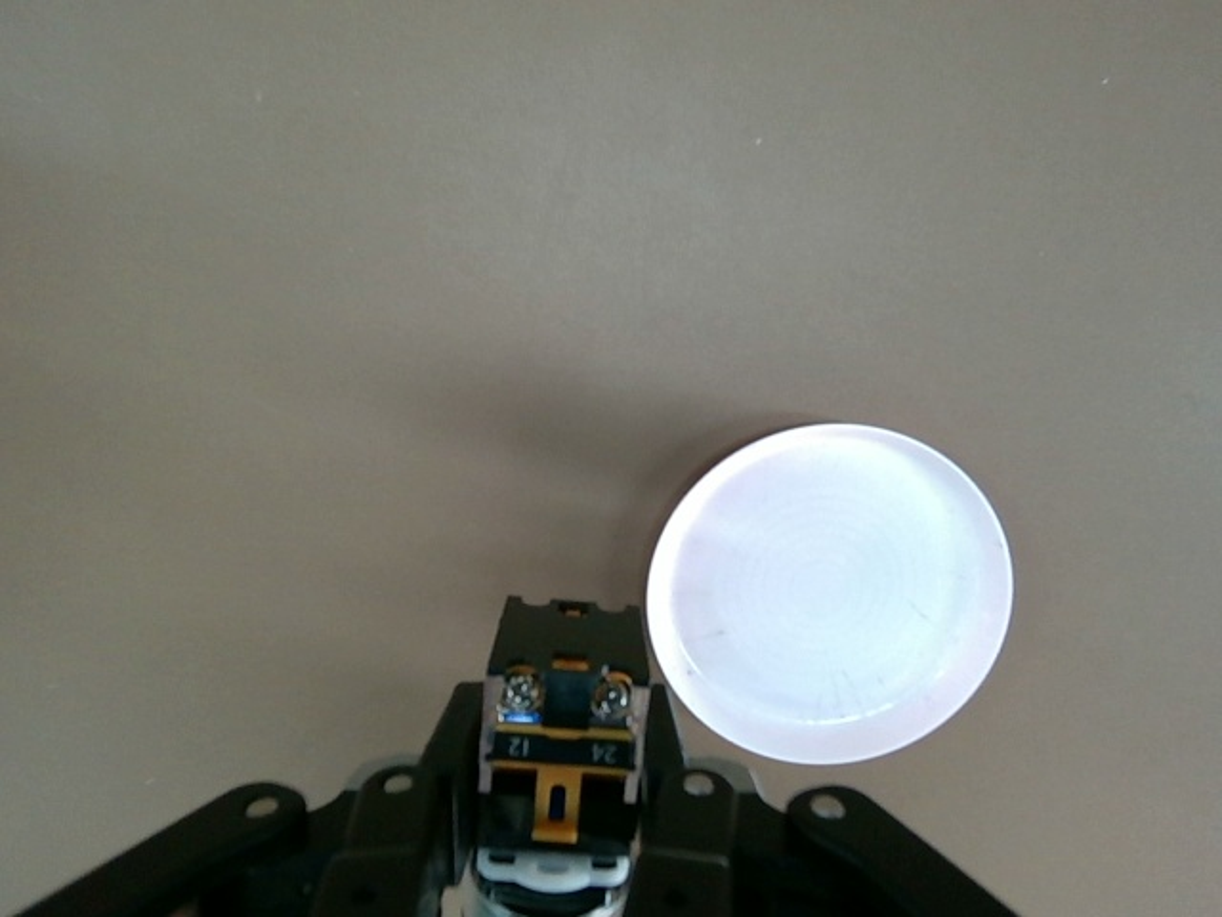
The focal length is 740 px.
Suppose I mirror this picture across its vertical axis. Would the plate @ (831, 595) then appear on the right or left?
Left
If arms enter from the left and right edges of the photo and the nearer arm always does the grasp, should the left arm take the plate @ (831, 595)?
No
